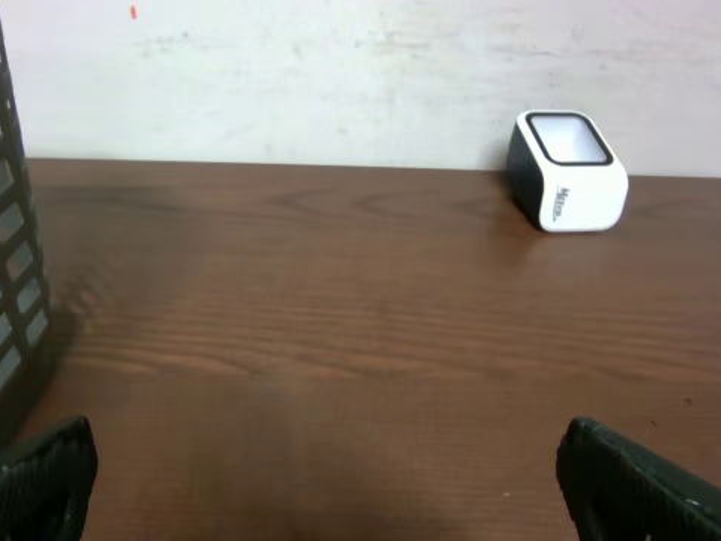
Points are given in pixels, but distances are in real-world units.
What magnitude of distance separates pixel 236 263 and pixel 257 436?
0.598 ft

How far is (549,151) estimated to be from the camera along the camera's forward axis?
0.501 m

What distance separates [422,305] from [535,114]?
0.273m

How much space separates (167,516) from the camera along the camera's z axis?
23.8cm

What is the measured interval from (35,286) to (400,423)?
0.233 m

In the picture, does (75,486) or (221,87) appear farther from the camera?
(221,87)

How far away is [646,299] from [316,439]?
0.307m

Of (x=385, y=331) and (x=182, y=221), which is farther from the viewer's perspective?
(x=182, y=221)

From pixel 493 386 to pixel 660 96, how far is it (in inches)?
17.76

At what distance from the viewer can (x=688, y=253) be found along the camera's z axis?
49.0 cm

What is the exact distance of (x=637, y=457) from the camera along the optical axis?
7.7 cm

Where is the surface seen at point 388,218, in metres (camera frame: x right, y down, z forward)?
(0.027, -0.053, 0.508)

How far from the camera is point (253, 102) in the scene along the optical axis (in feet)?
1.846

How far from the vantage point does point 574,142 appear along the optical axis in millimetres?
513

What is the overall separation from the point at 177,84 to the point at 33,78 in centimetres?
16.9

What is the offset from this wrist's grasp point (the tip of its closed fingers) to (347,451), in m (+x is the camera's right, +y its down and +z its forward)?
(0.001, 0.070, 0.184)

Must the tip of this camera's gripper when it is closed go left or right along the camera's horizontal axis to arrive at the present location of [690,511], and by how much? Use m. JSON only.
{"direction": "right", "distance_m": 0.051}

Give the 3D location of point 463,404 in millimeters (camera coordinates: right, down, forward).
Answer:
(64, 85, 315)

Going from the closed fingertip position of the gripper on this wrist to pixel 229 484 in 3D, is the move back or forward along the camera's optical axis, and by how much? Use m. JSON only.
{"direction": "forward", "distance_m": 0.161}

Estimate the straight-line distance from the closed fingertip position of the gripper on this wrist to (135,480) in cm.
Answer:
20.8

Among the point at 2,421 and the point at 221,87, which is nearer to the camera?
the point at 2,421

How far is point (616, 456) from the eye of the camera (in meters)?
0.081

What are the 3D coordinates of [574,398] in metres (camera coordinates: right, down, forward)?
(0.138, 0.083, 0.327)

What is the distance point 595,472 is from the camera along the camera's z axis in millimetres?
86

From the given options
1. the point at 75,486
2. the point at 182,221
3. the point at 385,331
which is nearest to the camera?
the point at 75,486

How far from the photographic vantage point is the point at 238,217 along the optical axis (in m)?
0.492

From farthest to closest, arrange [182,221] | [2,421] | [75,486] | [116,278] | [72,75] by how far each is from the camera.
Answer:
[72,75], [182,221], [116,278], [2,421], [75,486]
